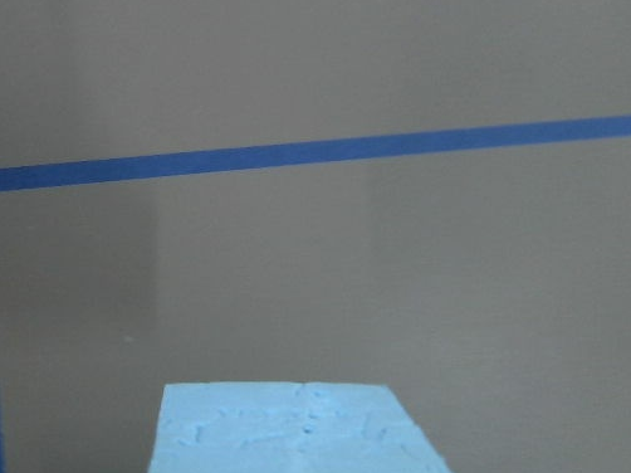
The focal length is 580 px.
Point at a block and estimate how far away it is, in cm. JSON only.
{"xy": [233, 440], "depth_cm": 15.7}
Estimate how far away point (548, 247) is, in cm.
28.3
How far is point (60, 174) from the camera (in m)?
0.26
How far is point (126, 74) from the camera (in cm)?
25.5
